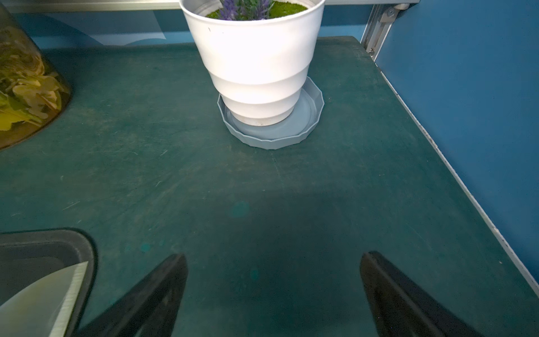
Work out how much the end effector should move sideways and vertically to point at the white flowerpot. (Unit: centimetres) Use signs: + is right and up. -1.1, 9.2
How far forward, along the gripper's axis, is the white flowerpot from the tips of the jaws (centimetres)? 10.8
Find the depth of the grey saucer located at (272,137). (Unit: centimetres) 23.2
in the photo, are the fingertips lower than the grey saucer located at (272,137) yes
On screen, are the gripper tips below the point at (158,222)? yes
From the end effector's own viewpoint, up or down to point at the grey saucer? up
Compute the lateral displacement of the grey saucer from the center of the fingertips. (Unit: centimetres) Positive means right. 0.3
